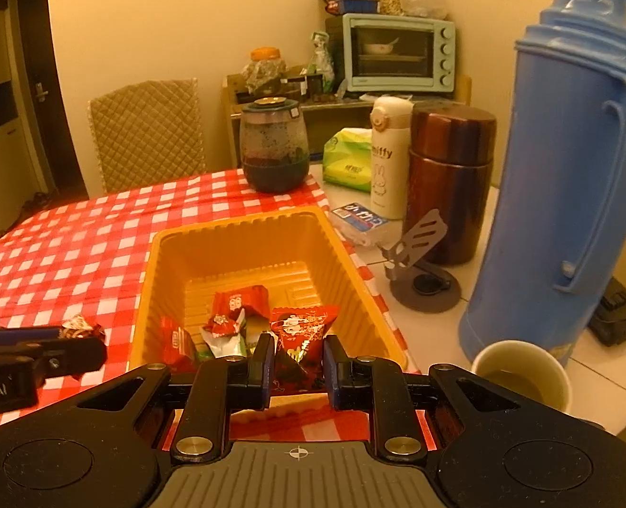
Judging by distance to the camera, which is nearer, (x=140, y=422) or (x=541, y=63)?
(x=140, y=422)

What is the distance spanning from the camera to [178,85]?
3.638 ft

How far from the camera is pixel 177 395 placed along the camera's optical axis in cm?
8.4

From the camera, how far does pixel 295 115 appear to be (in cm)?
57.8

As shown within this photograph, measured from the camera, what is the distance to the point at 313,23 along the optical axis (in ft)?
4.125

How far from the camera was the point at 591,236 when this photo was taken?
172mm

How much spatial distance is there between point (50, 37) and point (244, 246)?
3.270m

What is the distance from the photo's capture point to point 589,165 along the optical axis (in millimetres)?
168

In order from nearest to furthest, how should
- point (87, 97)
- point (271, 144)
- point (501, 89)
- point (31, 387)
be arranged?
point (31, 387) → point (271, 144) → point (501, 89) → point (87, 97)

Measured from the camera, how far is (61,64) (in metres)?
1.075

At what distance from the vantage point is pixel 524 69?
19.4 cm

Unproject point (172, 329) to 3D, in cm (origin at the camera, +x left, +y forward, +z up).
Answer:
(12.3, 29.0, -6.6)

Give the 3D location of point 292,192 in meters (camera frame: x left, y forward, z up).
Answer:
(0.037, 0.639, 0.112)

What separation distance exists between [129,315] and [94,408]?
0.364 metres

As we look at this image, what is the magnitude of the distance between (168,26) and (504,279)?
1.479m

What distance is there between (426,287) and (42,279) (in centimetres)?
57.0

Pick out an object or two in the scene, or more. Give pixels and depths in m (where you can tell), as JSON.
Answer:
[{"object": "tall blue thermos", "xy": [570, 177], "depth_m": 0.183}, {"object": "grey phone stand", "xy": [423, 262]}, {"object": "orange plastic tray", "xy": [329, 270], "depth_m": 0.382}, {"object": "red triangular snack packet", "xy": [302, 333], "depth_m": 0.141}]

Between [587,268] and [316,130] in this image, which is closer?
[587,268]
